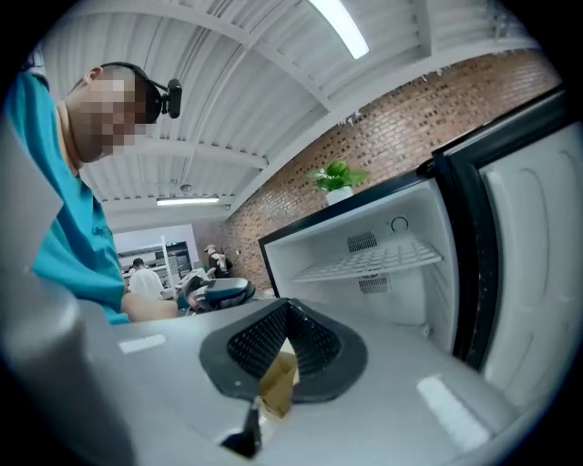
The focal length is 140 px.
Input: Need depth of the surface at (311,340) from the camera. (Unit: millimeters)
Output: About 76 mm from the camera.
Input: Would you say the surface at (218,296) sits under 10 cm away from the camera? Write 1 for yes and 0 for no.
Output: 0
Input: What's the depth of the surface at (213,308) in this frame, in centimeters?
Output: I'd say 18.8 cm.
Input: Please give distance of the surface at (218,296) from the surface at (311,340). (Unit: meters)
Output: I get 0.178 m.
